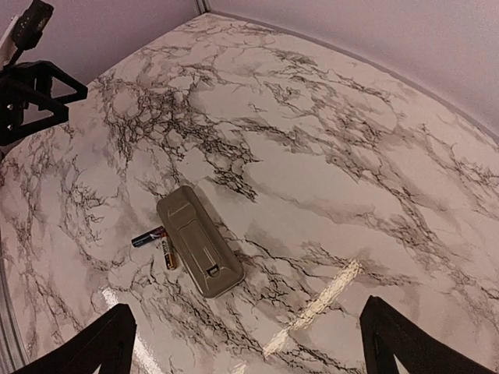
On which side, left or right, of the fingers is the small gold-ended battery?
left
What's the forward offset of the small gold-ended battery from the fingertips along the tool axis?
about 166 mm
